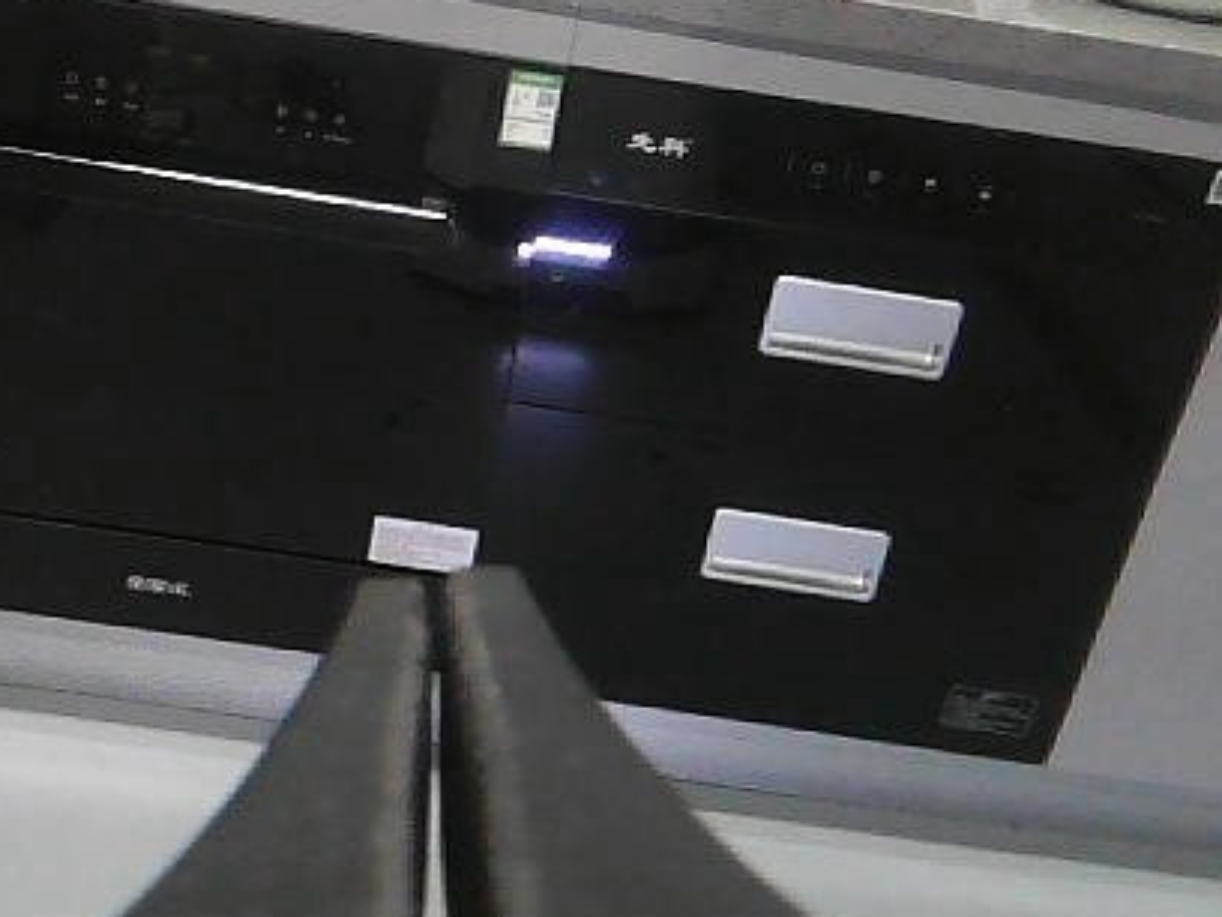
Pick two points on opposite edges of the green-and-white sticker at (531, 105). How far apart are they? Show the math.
True size: about 6.4 cm
Edge pixels: (525, 149), (537, 72)
Apparent size = sqrt((537 - 525)^2 + (149 - 72)^2) = 78 px
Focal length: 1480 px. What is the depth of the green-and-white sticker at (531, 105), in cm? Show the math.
Depth = focal length * true size / apparent size = 1480 * 6.4 / 78 = 121.4 cm
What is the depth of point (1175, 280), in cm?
126.1
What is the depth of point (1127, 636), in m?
1.403
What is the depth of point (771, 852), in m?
1.459
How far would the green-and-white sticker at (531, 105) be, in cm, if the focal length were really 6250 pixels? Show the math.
Depth = focal length * true size / apparent size = 6250 * 6.4 / 78 = 512.8 cm
